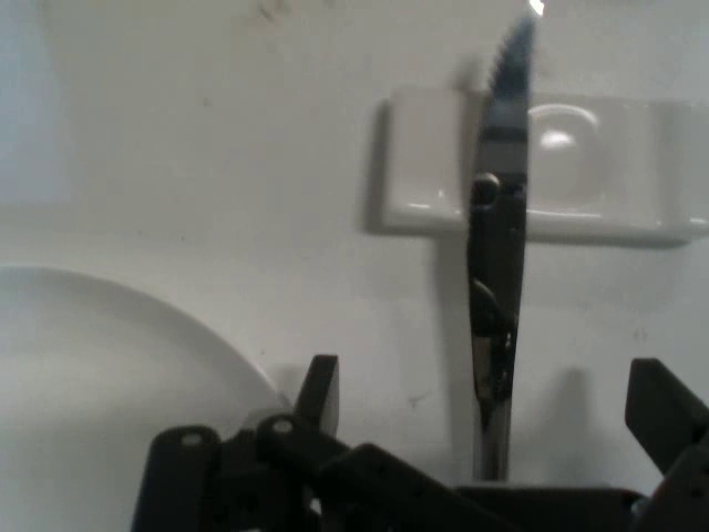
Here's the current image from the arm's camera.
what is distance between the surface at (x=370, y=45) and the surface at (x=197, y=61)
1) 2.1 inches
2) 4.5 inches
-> 1
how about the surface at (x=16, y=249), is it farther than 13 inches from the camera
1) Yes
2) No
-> 2
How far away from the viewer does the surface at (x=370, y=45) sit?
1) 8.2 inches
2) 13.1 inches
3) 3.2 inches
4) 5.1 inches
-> 1
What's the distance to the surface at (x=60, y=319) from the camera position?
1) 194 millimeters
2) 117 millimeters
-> 1
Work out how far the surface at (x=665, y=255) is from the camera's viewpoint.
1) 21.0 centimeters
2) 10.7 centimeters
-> 1
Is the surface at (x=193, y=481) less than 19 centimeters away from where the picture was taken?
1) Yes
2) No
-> 1
